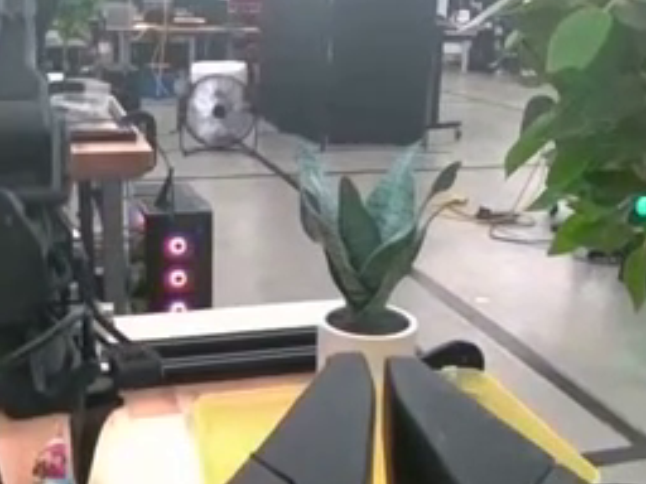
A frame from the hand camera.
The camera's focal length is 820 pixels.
Query: I'd like the distance from the camera to point (425, 49). Reply in plain English.
Result: Roughly 5.15 meters.
Query: From the camera's viewpoint, is point (483, 210) closer in than point (473, 112)?
Result: Yes
Query: Which is farther away in this picture, point (402, 36) or point (455, 455)? Reply in plain English.
Result: The farther one is point (402, 36).
Query: How much distance separates the camera from point (384, 102)? Reply in plain English.
Result: 5.18 meters from the camera.
Query: Guess how far point (223, 162) is from the lens. Reply in plain English.
Result: Point (223, 162) sits about 5.22 meters away.
Query: Point (483, 210) to point (223, 162), how far? Reply in plain English.
Result: Around 1.66 meters.
